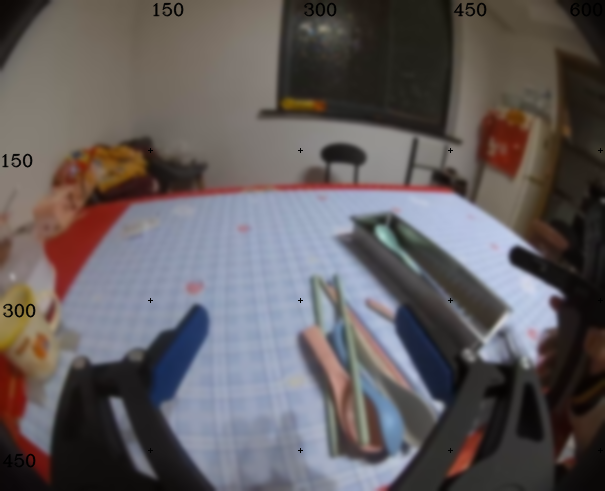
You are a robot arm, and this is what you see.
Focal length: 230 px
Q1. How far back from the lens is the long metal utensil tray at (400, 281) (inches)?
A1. 11.8 in

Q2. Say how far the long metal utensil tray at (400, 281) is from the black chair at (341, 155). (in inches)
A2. 39.5 in

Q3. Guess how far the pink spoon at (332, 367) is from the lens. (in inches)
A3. 7.2 in

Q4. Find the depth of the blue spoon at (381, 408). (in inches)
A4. 5.5 in

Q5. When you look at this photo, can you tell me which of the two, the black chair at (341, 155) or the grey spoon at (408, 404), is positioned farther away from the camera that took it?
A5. the black chair

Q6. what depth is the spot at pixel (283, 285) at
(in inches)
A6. 11.7 in

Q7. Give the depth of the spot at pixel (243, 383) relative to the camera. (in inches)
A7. 7.1 in

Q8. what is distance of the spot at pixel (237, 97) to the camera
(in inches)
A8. 40.6 in

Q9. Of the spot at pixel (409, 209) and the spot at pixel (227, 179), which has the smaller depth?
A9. the spot at pixel (409, 209)

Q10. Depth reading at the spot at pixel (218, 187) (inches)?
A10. 49.4 in

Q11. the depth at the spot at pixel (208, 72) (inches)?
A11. 35.6 in

